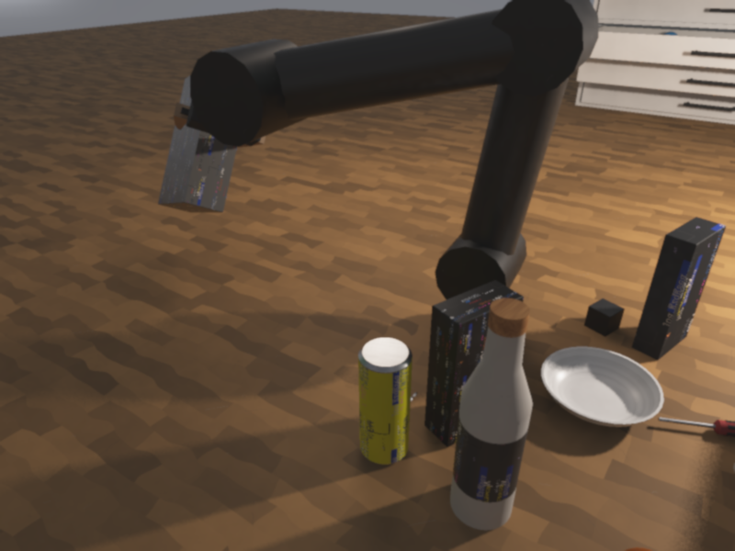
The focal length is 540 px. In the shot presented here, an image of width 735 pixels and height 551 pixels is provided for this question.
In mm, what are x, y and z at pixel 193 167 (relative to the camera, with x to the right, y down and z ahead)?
(-256, -159, 797)

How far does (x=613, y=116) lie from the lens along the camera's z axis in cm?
184.2

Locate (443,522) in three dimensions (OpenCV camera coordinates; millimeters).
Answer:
(73, 236, 519)

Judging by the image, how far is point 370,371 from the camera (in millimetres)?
514

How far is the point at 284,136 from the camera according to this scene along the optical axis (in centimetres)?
165.7

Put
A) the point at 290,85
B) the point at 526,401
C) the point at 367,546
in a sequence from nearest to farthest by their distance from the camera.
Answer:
the point at 526,401 → the point at 367,546 → the point at 290,85

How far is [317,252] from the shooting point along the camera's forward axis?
1000mm

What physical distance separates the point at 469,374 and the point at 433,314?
0.248 ft

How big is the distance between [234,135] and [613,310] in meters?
0.56

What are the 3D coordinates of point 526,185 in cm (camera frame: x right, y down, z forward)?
(18.0, -10.1, 61.4)

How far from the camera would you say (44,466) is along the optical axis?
22.82 inches

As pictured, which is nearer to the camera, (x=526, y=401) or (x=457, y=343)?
(x=526, y=401)

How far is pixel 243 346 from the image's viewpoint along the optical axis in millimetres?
756

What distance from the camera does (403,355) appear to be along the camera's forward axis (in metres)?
0.53

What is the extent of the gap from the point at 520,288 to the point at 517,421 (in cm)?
46.8

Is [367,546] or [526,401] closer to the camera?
[526,401]

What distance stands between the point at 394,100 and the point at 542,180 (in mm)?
846

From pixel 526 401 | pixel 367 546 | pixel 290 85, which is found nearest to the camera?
pixel 526 401

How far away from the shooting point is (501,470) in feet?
1.54

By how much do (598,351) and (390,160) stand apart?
890mm

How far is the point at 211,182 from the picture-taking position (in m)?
0.81

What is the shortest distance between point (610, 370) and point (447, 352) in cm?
27.5

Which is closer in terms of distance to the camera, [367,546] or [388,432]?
[367,546]
